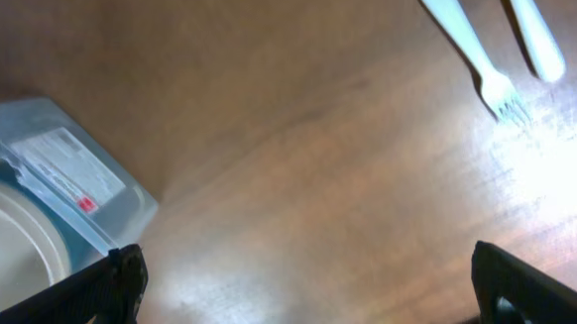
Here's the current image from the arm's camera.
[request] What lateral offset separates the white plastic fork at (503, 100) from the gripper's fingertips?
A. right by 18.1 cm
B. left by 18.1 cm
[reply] A.
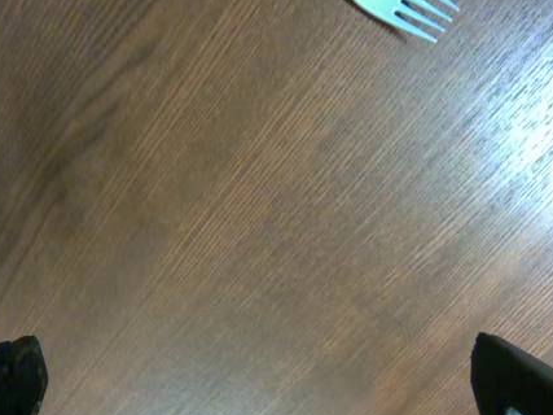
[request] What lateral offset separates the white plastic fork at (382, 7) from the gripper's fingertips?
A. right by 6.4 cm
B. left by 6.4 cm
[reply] A.
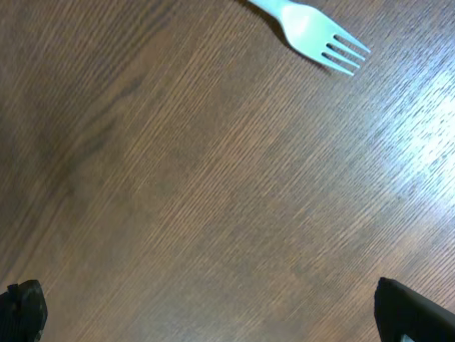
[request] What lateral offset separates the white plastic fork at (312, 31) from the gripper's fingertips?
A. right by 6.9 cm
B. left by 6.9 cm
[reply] A.
